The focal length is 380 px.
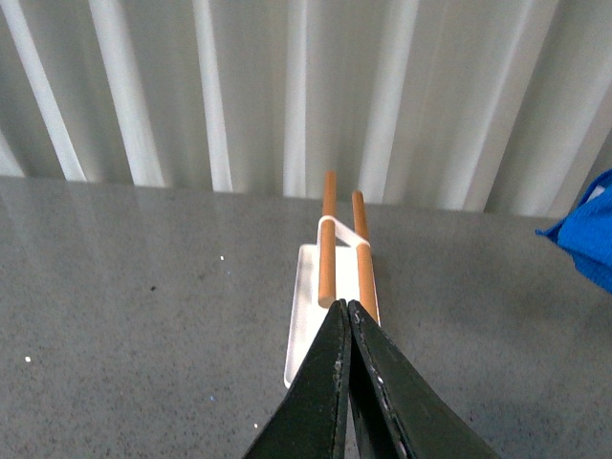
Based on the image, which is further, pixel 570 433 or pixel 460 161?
pixel 460 161

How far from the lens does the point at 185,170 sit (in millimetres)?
769

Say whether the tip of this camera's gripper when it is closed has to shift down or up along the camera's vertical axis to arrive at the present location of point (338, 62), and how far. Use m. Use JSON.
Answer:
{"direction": "up", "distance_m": 0.293}

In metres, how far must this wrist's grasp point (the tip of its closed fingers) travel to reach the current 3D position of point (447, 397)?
0.34

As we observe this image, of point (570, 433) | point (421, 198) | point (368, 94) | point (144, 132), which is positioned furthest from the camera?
point (421, 198)

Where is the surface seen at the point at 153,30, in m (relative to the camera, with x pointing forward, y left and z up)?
(0.602, 0.243, 0.327)

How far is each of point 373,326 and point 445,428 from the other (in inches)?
1.18

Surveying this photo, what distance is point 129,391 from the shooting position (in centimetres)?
37.3

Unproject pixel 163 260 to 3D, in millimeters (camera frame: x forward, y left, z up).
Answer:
(553, 208, -37)

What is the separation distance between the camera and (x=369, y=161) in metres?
0.69

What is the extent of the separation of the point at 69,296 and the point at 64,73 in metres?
0.40

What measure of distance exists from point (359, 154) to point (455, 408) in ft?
1.53

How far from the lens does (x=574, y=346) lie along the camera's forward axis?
453mm

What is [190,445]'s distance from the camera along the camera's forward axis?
331 millimetres

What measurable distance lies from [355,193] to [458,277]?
0.20 meters

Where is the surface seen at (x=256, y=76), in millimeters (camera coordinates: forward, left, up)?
(638, 83, 266)

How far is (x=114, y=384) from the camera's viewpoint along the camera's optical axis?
380mm

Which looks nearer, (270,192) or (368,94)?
(368,94)

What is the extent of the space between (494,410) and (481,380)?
3.5 centimetres

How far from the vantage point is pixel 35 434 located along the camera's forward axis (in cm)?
33.5

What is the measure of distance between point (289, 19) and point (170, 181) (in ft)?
1.24

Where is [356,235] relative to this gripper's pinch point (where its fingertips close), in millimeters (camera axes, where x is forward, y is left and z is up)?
(311, -45, 21)

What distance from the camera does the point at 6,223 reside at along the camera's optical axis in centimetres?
62.1

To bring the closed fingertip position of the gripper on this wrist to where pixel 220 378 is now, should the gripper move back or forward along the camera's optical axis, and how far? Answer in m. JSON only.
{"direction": "forward", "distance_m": 0.289}

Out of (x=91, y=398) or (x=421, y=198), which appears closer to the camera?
(x=91, y=398)

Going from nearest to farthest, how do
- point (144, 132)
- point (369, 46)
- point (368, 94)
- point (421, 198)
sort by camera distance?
point (369, 46) → point (368, 94) → point (144, 132) → point (421, 198)

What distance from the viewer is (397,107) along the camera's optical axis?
61.5 cm
